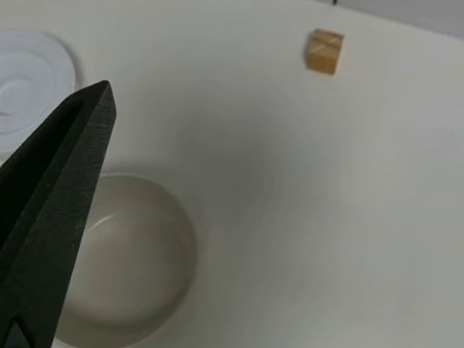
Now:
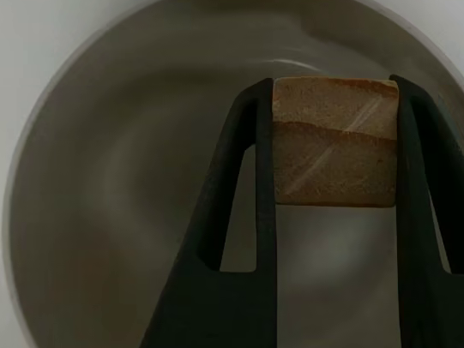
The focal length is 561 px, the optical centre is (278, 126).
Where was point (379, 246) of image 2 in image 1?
[175, 292]
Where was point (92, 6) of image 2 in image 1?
hidden
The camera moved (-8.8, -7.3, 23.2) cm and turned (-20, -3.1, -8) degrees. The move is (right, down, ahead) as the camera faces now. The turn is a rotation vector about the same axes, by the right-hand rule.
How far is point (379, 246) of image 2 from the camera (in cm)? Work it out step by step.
Match in image 1: (175, 292)
Lens distortion: small
Without the rotation = (175, 292) rotated by (20, 3.1, 8) degrees = (202, 79)
Disparity in x = 202 − 379 = -177 px
Pixels from centre = 202 − 278 = -76 px
Depth = (focal length × move right − pixels from centre × move ahead) / disparity = (561 × (-8.8) − (-76) × 23.2) / (-177) = (-4936.8 − (-1763.2)) / (-177) = -3173.6 / (-177) = 17.9 cm
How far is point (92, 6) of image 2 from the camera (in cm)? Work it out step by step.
Match in image 1: hidden, so can't triangulate
Depth by eye ≈ 19.4 cm
